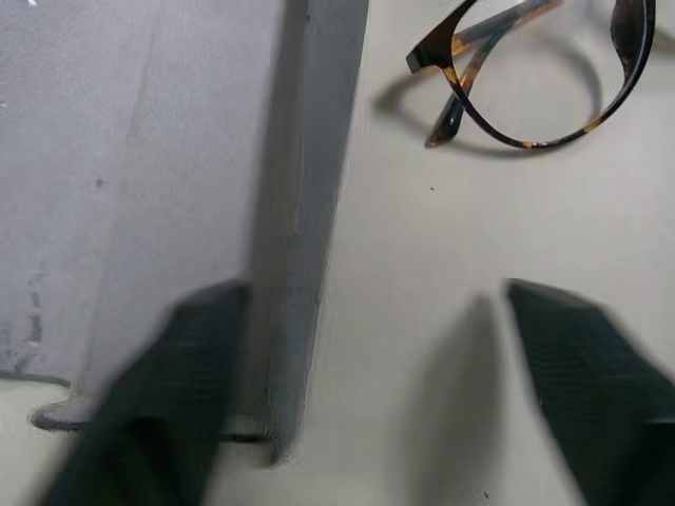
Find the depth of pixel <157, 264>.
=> About 125 millimeters.
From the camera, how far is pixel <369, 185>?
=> About 122 millimeters.
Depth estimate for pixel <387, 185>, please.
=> About 121 millimeters.
